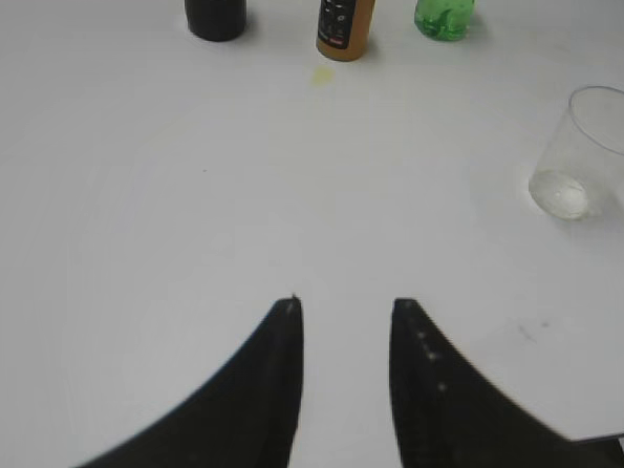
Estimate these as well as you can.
Which side of the fingers is the bottle at column 215, row 8 on, and how far over? Answer: Left by 0.123 m
How far forward must the end effector still travel before its fingertips draw level with the bottle at column 215, row 8? Answer: 0.423 m
